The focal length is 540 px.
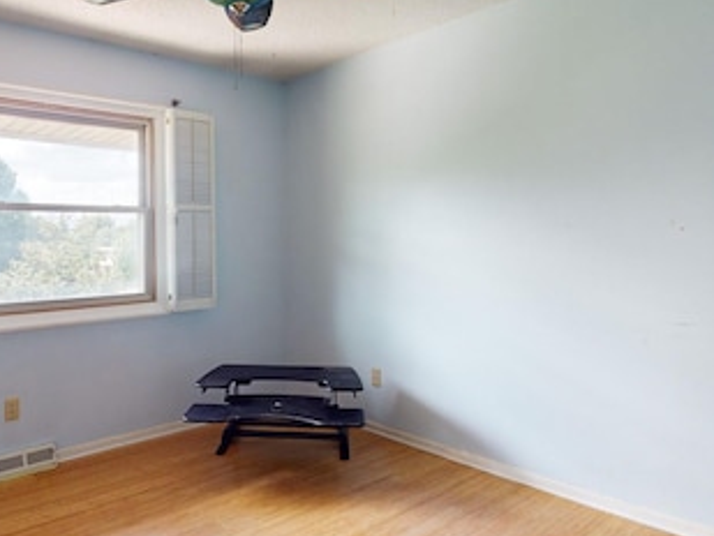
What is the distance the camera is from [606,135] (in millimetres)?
2738

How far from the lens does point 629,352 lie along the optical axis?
2.71 m

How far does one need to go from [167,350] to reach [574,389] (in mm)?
2318

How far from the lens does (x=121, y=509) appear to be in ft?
7.98

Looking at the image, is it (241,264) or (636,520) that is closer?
(636,520)

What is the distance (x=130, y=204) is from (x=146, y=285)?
0.54 m

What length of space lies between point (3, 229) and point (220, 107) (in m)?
1.66

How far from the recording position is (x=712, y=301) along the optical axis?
8.26 feet

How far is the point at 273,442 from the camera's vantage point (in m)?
3.40

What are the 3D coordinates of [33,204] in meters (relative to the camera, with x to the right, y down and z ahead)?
(-1.84, -0.36, 2.75)

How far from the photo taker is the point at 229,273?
3.76m

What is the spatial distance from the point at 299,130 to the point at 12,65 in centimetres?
198

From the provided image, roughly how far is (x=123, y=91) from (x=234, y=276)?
4.75 feet

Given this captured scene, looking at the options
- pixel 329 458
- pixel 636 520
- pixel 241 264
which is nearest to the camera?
pixel 636 520

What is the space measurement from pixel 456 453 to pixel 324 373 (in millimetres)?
866

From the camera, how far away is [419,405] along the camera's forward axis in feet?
11.3

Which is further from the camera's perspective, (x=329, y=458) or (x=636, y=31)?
(x=329, y=458)

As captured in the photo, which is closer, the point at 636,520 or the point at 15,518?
the point at 15,518

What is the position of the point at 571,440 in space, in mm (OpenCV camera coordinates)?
(974, 817, 2887)

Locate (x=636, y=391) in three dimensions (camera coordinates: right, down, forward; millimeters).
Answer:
(1181, 537, 2709)

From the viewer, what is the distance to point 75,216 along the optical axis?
2.97 metres

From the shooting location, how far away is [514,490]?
2944 mm

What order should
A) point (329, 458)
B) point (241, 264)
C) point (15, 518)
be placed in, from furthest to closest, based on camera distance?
point (241, 264) → point (329, 458) → point (15, 518)
